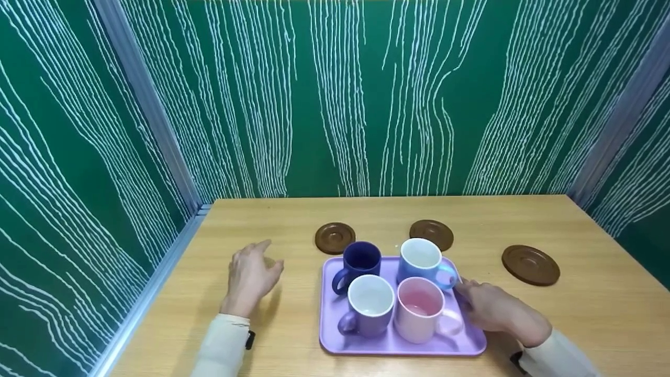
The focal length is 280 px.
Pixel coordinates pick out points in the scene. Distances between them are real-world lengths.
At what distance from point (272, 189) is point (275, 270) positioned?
40.4cm

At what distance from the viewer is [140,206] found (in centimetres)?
71.6

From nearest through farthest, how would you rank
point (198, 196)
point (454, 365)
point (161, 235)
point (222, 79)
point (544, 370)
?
point (544, 370)
point (454, 365)
point (222, 79)
point (161, 235)
point (198, 196)

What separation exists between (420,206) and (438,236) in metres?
0.136

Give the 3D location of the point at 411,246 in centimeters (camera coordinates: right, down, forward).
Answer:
(18.8, 11.6, 57.8)

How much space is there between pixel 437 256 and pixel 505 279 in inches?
7.87

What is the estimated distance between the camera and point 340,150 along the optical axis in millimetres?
800

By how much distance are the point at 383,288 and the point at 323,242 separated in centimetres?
26.3

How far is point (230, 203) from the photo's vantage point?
2.930ft

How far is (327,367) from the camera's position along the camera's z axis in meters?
0.496

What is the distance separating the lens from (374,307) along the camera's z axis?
18.46 inches

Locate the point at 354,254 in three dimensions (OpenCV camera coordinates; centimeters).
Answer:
(6.7, 13.2, 57.2)

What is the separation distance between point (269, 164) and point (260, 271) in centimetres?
41.2

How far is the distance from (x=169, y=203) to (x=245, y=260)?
459mm

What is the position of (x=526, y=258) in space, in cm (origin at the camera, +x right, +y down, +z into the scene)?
(47.4, 15.6, 64.0)

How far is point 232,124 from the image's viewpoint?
77.3 centimetres

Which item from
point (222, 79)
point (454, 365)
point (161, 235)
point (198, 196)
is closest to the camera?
point (454, 365)

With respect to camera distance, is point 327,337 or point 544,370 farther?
point 327,337

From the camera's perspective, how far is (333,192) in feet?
2.925

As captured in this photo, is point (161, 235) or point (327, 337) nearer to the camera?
point (327, 337)

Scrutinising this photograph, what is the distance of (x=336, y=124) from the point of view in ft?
2.464

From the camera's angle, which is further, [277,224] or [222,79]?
[277,224]

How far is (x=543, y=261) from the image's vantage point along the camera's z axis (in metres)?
0.626
